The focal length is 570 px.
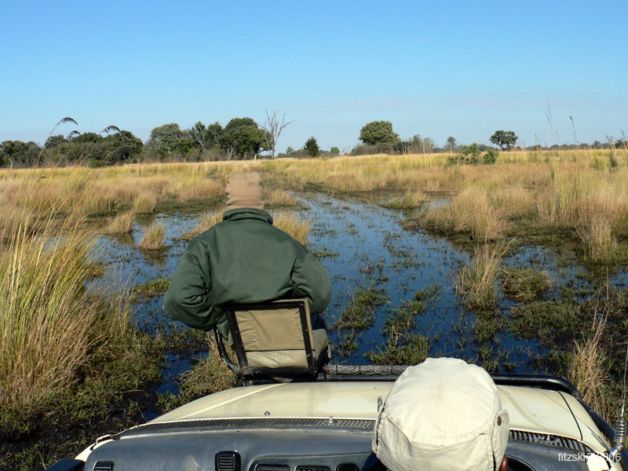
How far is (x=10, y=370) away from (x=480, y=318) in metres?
4.37

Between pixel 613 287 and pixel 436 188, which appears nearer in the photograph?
pixel 613 287

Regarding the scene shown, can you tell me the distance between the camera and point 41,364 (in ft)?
13.5

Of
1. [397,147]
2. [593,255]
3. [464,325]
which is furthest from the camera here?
[397,147]

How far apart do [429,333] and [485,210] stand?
5767 mm

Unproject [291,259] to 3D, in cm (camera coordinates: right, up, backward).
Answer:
(-11, -12, -289)

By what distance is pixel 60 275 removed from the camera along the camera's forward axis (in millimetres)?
4379

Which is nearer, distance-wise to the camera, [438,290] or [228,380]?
[228,380]

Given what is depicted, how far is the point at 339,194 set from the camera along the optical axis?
2117 cm

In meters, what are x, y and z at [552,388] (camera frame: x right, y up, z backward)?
(1.11, -0.71, -2.65)

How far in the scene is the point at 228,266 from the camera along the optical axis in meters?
2.87

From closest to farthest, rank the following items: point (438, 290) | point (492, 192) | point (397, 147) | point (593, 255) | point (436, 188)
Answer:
point (438, 290) < point (593, 255) < point (492, 192) < point (436, 188) < point (397, 147)

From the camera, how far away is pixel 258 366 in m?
3.01

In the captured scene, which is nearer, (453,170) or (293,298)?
(293,298)

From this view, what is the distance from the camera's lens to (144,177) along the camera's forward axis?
915 inches

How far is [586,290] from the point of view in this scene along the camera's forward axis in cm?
680

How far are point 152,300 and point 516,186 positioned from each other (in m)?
11.6

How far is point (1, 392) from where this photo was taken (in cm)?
396

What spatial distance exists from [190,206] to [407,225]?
25.2 ft

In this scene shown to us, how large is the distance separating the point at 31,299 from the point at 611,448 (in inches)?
152

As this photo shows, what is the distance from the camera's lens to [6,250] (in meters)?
4.61

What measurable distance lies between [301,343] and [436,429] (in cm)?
180

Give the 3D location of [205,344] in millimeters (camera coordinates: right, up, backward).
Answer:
(-1072, -1072, -5602)
